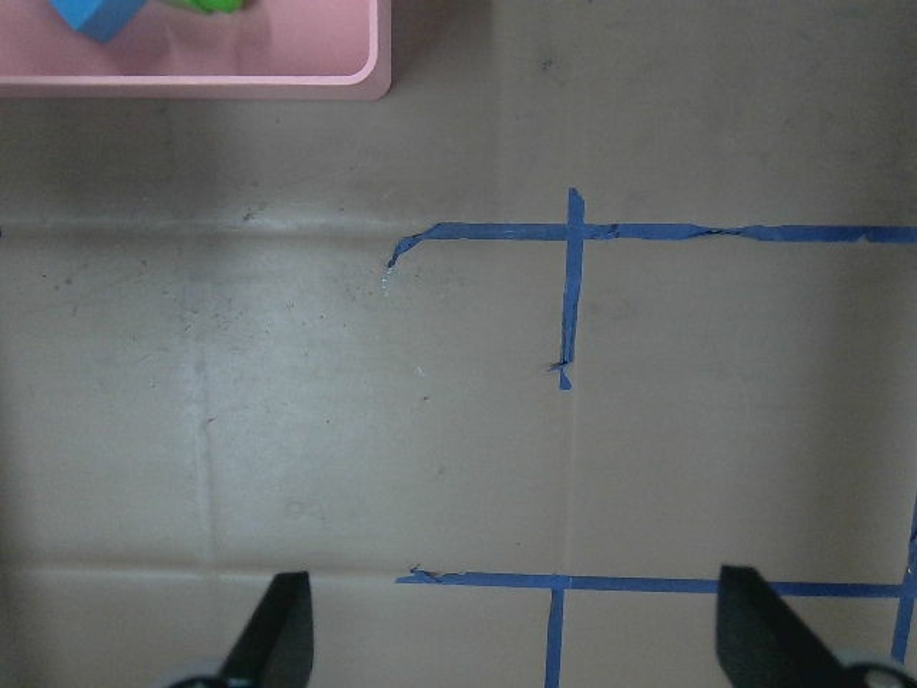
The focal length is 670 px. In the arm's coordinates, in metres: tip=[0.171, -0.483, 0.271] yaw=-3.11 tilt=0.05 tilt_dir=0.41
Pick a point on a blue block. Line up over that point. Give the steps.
Blue block: at (101, 20)
Spot straight below the gripper: (500, 376)
Offset right in the picture ~ -0.227 m
Offset up in the picture ~ 0.219 m
Picture right, in the arm's axes = (cos(yaw), sin(yaw)) = (cos(-3.11), sin(-3.11)) = (-1.000, -0.032)
Picture up, in the arm's axes = (-sin(yaw), cos(yaw)) = (0.032, -1.000)
Move = offset right * picture right + offset up * picture up = -0.227 * (-1.000, -0.032) + 0.219 * (0.032, -1.000) = (0.234, -0.212) m
New position = tip + move = (0.171, -0.483) + (0.234, -0.212) = (0.405, -0.695) m
Distance to move = sqrt(0.234**2 + (-0.212)**2) = 0.316 m
Lined up before moving (within 0.02 m)? 0.316 >= 0.02, so no
